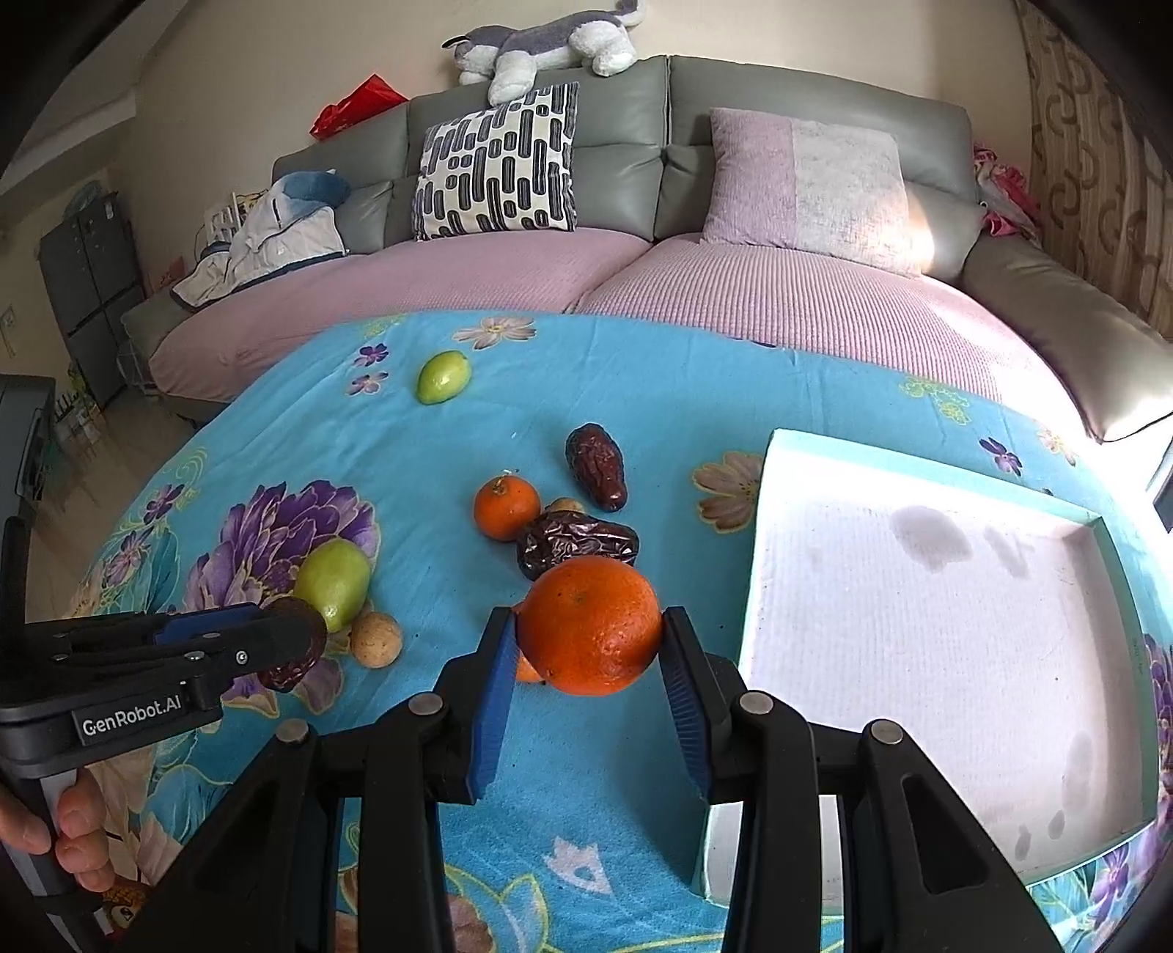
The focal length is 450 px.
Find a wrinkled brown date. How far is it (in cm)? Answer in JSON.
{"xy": [592, 454], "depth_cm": 25.0}
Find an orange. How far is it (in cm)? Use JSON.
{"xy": [588, 620], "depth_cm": 10.6}
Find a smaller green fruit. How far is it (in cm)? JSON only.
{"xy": [446, 375], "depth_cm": 33.9}
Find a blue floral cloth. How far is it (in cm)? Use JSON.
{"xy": [576, 852], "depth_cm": 12.8}
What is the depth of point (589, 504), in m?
0.25
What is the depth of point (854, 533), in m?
0.22
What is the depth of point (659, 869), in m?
0.12
